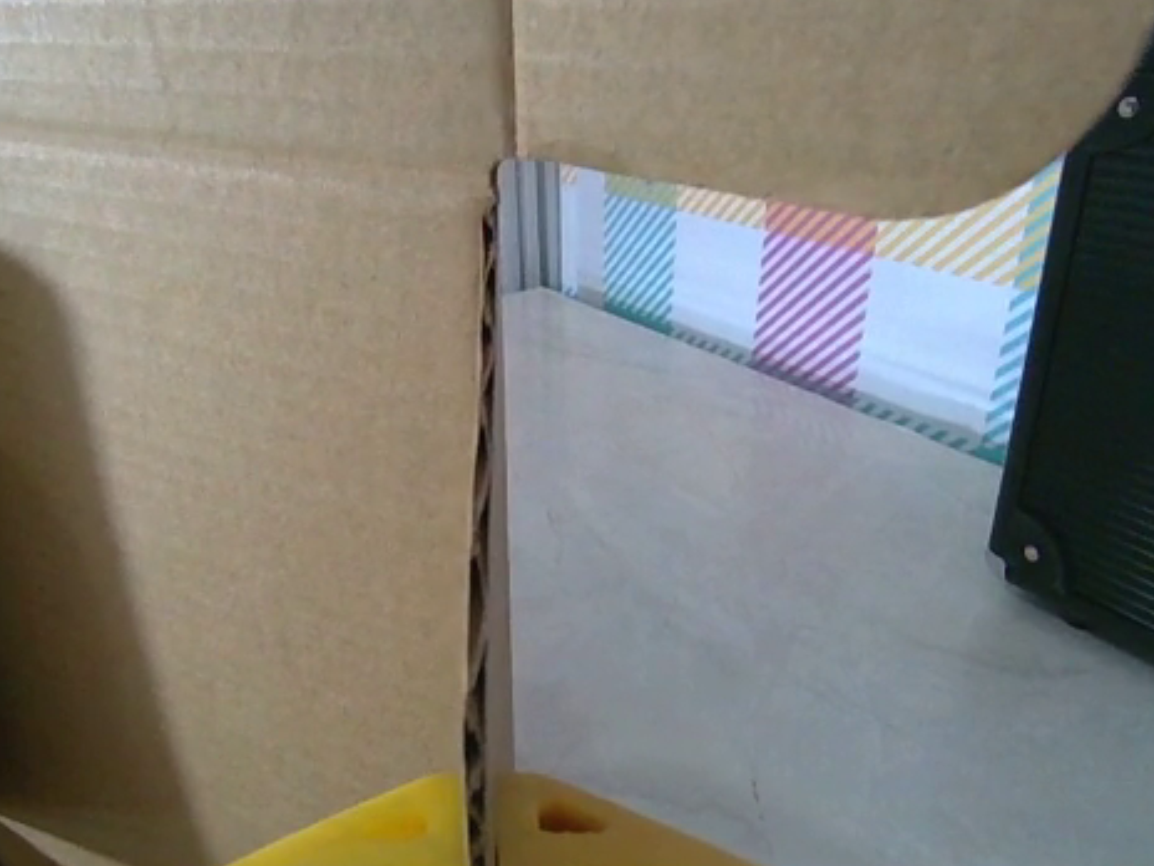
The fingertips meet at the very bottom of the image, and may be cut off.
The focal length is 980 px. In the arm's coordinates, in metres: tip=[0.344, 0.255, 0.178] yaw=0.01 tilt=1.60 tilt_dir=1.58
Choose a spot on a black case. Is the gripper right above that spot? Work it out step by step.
Black case: pixel (1137, 474)
Where the gripper would land: (481, 832)
Offset right in the picture ~ 0.216 m
Offset up in the picture ~ 0.224 m
Picture right, in the arm's axes = (cos(yaw), sin(yaw)) = (cos(0.01), sin(0.01)) = (1.000, 0.010)
Picture up, in the arm's axes = (-sin(yaw), cos(yaw)) = (-0.010, 1.000)
Move = offset right * picture right + offset up * picture up = 0.216 * (1.000, 0.010) + 0.224 * (-0.010, 1.000) = (0.214, 0.226) m
Goal = tip + move = (0.344, 0.255) + (0.214, 0.226) = (0.558, 0.481) m
Length of the move = sqrt(0.214**2 + 0.226**2) = 0.311 m
Lined up (within 0.02 m)? 0.311 >= 0.02, so no
